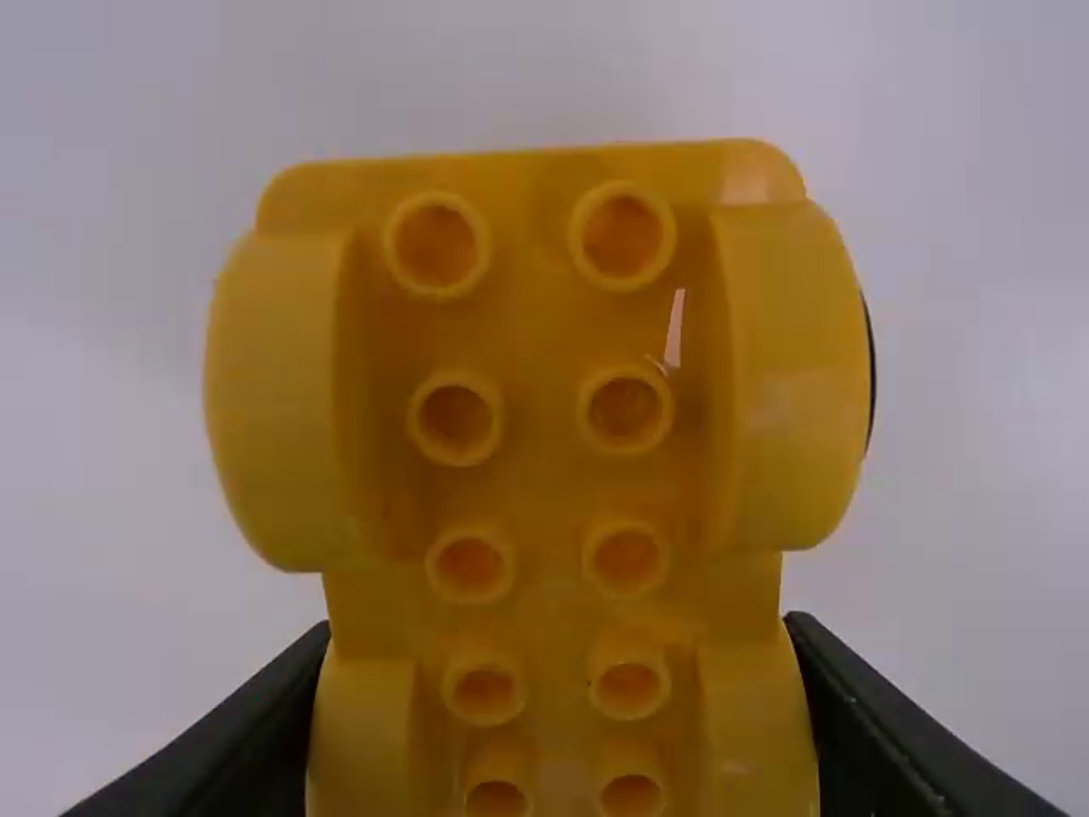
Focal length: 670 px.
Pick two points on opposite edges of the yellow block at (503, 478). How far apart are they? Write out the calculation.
Actual span ≈ 5.7 cm
Endpoints: (220, 478), (856, 478)
Span in pixels = 856 - 220 = 636 px
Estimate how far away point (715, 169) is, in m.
0.064
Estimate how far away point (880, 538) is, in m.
0.177
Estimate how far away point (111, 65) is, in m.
0.145
